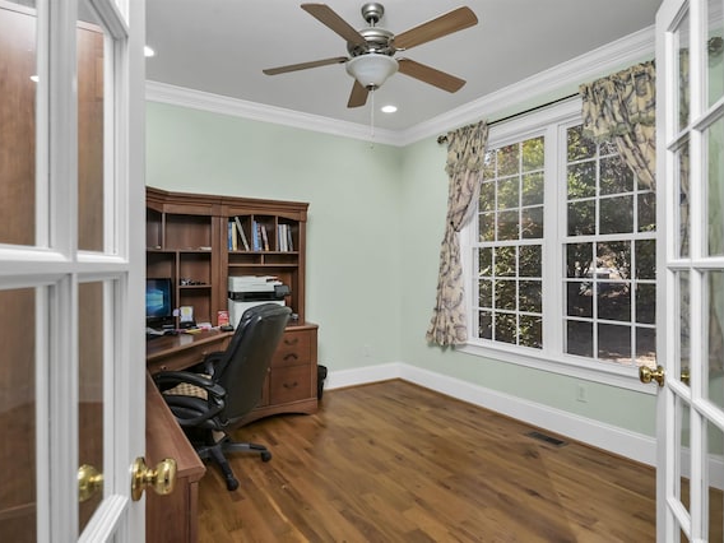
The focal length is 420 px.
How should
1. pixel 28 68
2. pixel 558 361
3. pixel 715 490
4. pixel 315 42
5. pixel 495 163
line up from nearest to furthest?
pixel 28 68 < pixel 715 490 < pixel 315 42 < pixel 558 361 < pixel 495 163

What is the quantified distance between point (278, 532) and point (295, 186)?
2.93 m

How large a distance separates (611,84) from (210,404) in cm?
315

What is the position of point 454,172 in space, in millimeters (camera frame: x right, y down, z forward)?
(863, -925, 3929)

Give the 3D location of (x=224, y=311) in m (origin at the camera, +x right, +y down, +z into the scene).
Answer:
(-1.15, 0.34, 3.48)

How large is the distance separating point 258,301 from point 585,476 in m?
2.63

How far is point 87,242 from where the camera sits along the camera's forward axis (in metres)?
0.56

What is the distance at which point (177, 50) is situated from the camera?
2.81m

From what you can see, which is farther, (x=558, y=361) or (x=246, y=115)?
(x=246, y=115)

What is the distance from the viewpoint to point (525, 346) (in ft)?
11.5

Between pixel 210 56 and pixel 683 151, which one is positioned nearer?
pixel 683 151

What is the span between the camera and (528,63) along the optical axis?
303 cm

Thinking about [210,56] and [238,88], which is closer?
[210,56]

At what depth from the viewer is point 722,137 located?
3.06 ft

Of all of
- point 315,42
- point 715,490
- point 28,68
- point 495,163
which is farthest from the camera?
point 495,163

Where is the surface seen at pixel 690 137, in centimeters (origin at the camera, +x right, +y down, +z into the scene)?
(87, -36, 112)

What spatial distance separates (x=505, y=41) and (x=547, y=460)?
2.74m

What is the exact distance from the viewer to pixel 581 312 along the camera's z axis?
3137 mm

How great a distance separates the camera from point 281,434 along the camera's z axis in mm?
3110

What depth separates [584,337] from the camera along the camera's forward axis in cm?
312

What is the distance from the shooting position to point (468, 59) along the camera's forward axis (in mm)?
2958

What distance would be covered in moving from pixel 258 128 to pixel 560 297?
297 cm

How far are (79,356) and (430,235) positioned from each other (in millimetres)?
3955
